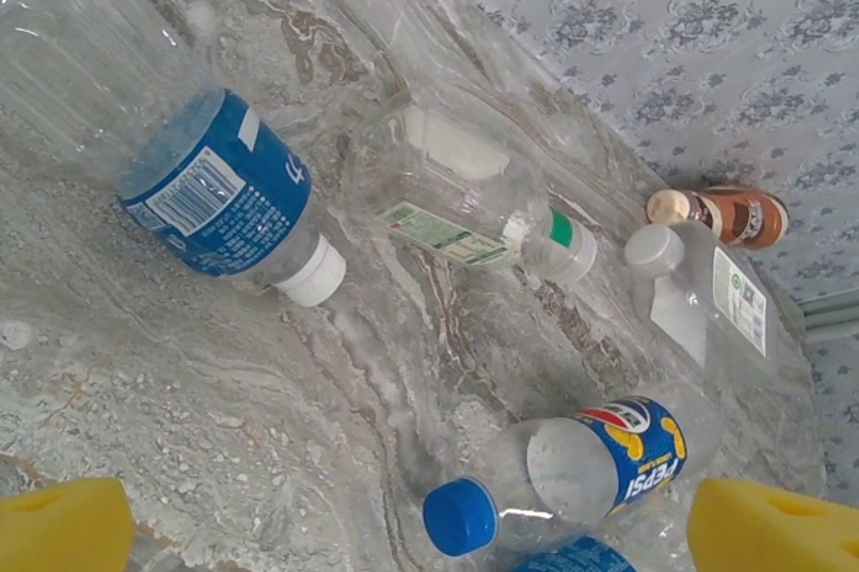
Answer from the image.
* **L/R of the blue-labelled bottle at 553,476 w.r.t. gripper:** Right
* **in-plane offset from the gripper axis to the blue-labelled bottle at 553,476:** Right: 7 cm / down: 12 cm
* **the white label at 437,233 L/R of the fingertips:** Right
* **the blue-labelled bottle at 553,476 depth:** 27 cm
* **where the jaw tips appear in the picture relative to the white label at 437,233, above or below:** Below
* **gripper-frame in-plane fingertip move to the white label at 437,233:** Right: 2 cm / down: 3 cm
